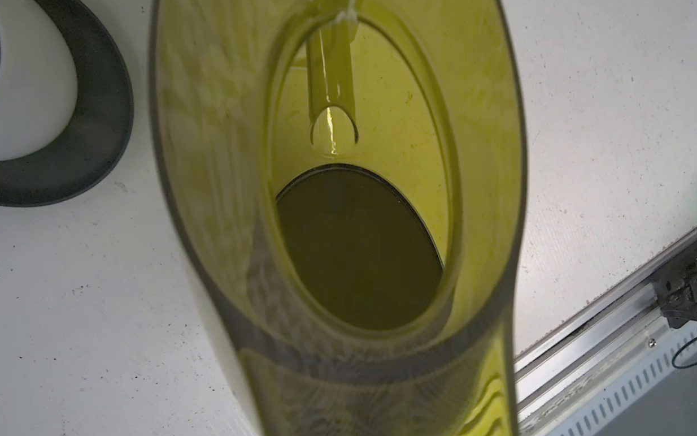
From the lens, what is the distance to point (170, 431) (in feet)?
1.020

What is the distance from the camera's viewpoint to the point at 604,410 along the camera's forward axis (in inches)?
14.41

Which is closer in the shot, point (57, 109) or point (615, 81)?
point (57, 109)

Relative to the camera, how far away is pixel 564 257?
0.356m

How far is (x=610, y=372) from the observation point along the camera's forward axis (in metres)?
0.365

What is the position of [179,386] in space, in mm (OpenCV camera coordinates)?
(-131, 127, 311)

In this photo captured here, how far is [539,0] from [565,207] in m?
0.180

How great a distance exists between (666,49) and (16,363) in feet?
2.040

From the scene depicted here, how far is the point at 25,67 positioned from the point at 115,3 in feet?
0.310

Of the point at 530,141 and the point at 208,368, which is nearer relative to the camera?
the point at 208,368

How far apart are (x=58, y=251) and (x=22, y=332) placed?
0.192 ft

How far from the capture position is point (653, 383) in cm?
37.5

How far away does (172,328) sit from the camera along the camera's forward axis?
31.1cm

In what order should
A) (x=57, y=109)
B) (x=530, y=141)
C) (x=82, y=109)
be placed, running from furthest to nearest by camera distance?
(x=530, y=141) > (x=82, y=109) > (x=57, y=109)

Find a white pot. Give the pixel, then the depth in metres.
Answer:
(25, 69), 0.233 metres

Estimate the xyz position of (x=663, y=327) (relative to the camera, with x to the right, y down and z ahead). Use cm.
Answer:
(35.9, 11.5, 37.4)

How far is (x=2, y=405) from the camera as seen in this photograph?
297mm

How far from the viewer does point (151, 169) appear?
0.307 meters
